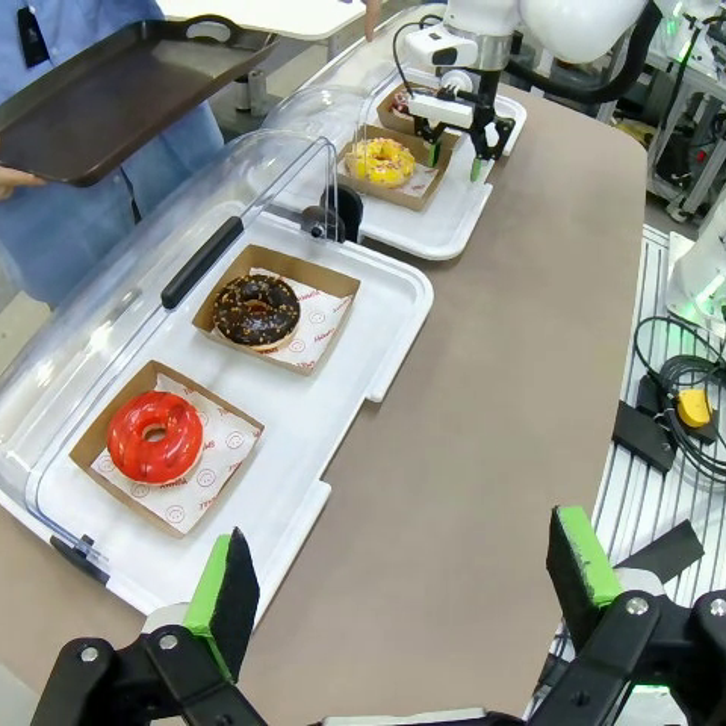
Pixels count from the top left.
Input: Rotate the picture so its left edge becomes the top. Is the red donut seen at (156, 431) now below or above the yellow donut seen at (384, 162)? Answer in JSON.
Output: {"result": "above"}
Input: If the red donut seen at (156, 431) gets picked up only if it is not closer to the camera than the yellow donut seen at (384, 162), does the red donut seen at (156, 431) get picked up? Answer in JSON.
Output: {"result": "no"}
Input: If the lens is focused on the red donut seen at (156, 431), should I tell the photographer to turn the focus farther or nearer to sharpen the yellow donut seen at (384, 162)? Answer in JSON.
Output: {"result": "farther"}
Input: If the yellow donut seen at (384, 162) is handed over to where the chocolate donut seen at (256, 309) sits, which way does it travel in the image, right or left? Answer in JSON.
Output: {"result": "left"}
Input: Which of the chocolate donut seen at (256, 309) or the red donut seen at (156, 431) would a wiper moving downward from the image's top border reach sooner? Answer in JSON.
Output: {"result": "the chocolate donut"}
